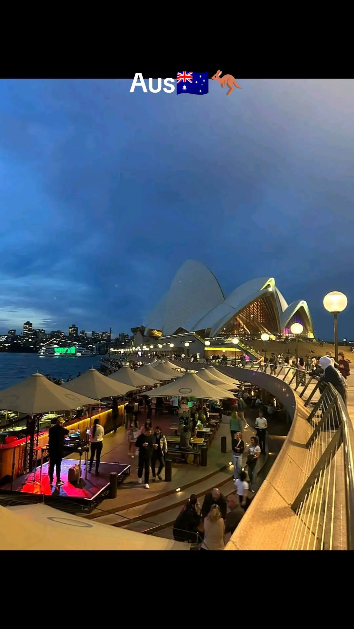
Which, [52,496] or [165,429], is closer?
[52,496]

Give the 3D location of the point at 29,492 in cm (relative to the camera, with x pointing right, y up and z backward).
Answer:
(-268, -325, -591)

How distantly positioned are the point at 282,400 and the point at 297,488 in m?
8.19

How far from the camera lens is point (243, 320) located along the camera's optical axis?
4572 centimetres

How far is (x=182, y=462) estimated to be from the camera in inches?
358

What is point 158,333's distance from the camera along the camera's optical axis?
6506cm

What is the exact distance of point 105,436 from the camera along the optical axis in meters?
11.9

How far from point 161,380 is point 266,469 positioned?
8138 mm

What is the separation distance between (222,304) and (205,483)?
42325 millimetres

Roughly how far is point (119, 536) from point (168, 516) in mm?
4398

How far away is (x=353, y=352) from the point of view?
95.6 ft

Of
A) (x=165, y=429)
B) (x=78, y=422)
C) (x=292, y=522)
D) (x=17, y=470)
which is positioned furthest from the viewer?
(x=165, y=429)

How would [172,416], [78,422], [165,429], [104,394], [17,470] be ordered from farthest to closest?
[172,416] > [165,429] > [78,422] > [104,394] > [17,470]

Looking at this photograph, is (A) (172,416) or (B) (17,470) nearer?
(B) (17,470)

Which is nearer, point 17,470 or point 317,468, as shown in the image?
point 317,468

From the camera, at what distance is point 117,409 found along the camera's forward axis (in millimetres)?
13164

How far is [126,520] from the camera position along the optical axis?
18.7ft

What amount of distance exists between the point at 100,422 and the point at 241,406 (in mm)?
7273

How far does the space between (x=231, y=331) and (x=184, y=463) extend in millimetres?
36612

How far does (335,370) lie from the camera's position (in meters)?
5.41

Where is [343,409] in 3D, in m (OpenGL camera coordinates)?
(1.63, -0.93, -3.17)

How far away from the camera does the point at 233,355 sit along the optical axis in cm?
3806

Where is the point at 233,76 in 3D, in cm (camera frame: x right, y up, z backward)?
(58, 243, -331)
